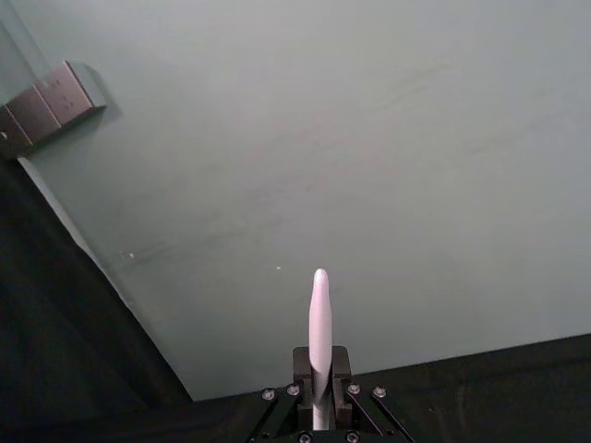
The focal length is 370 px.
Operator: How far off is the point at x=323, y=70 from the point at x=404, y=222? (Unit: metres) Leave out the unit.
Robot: 0.310
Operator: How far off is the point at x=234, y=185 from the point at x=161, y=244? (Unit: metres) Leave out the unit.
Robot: 0.237
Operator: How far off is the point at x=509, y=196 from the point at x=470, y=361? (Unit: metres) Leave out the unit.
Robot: 0.357
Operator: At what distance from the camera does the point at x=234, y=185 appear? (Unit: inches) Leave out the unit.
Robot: 28.5
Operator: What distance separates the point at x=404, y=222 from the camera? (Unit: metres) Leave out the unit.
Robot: 0.685
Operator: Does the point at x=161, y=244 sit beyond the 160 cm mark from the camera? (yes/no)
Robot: No.
